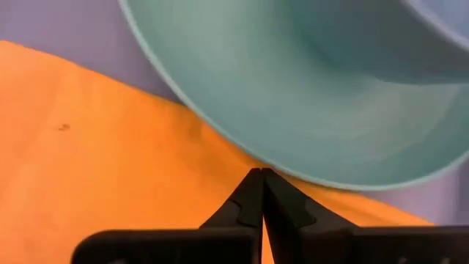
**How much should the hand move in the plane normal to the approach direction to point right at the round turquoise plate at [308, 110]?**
Right 3.3cm; up 2.1cm.

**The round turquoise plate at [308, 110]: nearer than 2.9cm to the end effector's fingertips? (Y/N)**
N.

